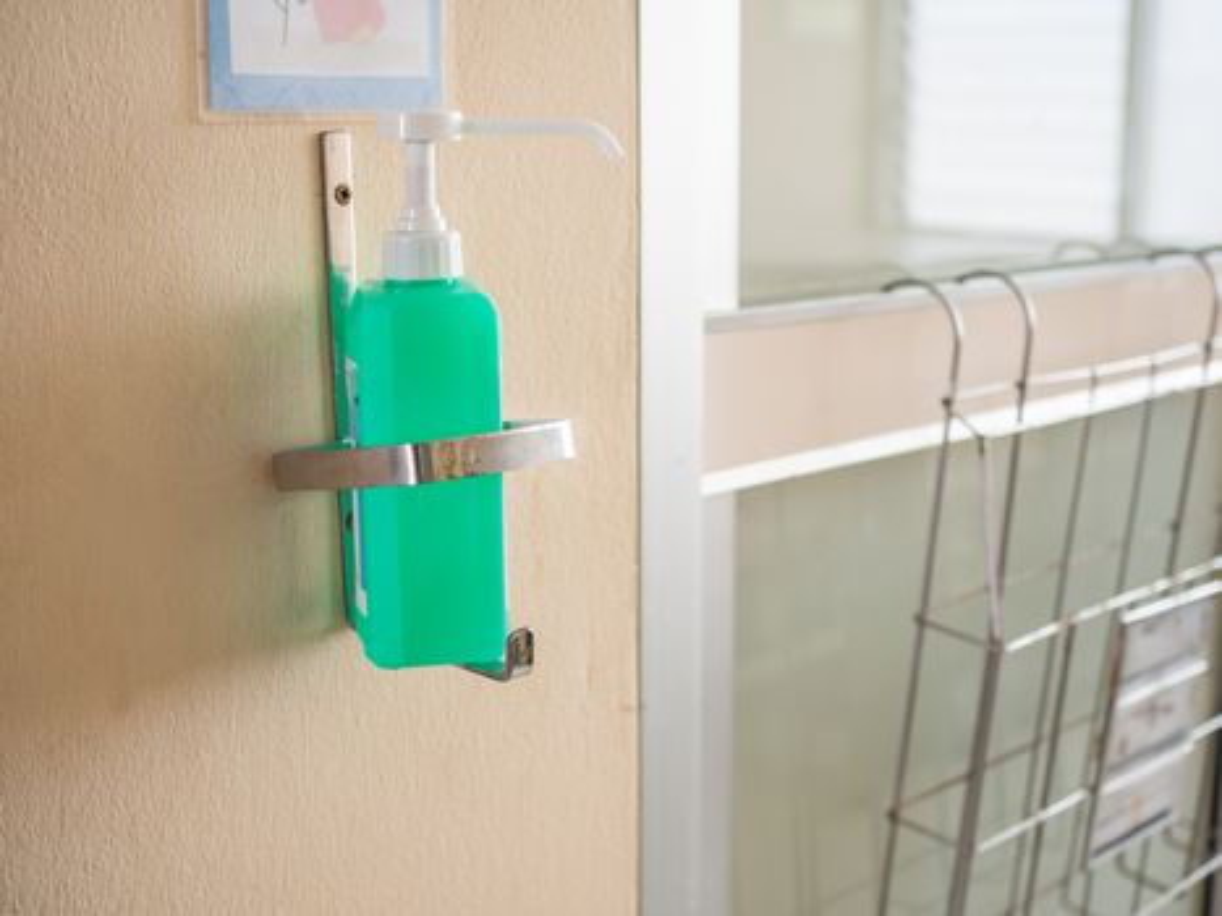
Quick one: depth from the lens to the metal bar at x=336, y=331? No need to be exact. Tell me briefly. Maybe 44 inches.
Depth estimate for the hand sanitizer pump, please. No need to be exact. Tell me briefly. Approximately 41 inches.
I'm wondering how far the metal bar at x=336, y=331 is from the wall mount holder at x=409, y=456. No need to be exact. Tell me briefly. About 4 inches, straight-line.
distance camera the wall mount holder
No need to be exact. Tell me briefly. Roughly 41 inches from the viewpoint.
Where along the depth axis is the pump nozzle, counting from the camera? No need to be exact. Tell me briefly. Somewhere near 42 inches.
